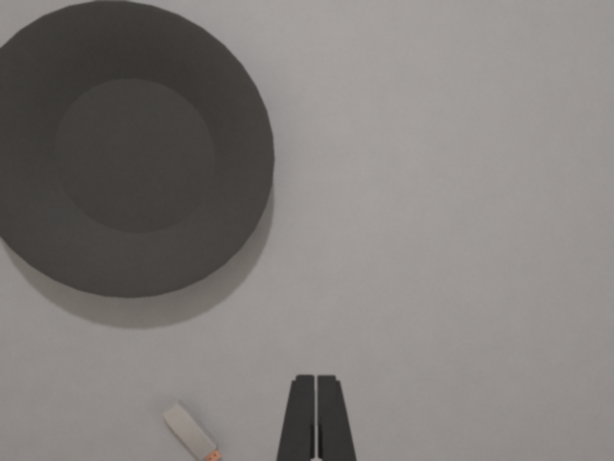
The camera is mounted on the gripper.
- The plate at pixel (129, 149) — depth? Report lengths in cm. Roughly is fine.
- Measured from the camera, the plate at pixel (129, 149) is 21 centimeters away.
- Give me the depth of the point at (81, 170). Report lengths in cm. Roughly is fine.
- Relative to the camera, the point at (81, 170) sits at a depth of 21 centimeters.
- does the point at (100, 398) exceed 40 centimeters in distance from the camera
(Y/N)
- N
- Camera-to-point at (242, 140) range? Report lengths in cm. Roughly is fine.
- The estimated depth of the point at (242, 140) from the camera is 21 centimeters.
